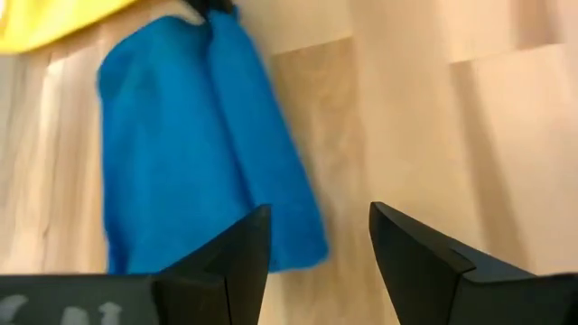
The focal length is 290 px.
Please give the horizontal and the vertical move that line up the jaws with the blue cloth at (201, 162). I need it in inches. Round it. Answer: left 2 and up 0
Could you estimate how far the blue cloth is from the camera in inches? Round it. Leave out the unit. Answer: 6
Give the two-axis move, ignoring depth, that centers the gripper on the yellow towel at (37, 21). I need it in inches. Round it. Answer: left 8 and up 3
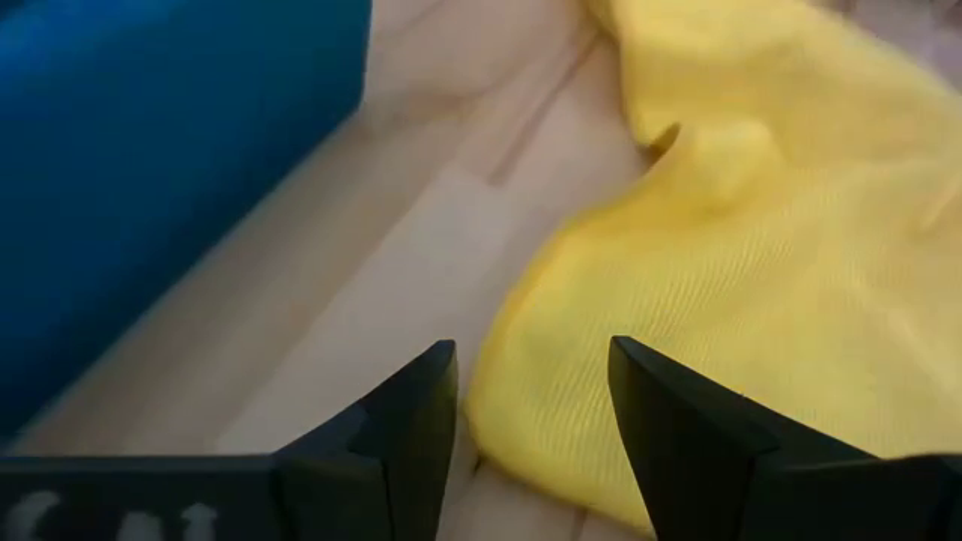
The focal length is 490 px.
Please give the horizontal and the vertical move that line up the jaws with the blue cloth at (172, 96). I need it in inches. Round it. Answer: left 3 and up 2
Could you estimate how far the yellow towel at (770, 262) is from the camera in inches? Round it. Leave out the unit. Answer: 6
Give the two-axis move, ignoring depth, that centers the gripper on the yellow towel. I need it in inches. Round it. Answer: right 3 and up 0
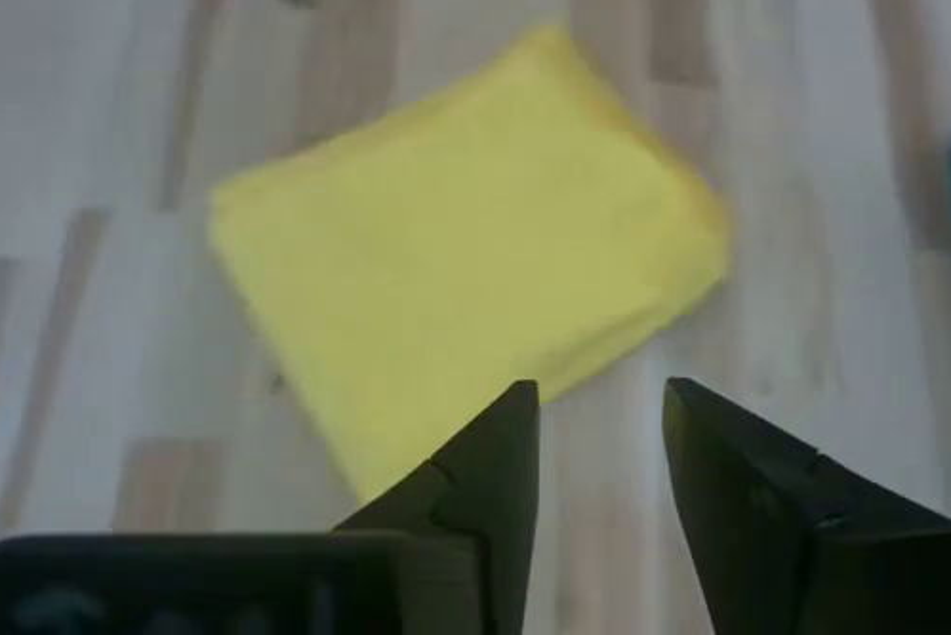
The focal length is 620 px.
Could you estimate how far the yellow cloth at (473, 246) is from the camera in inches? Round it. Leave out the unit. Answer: 11
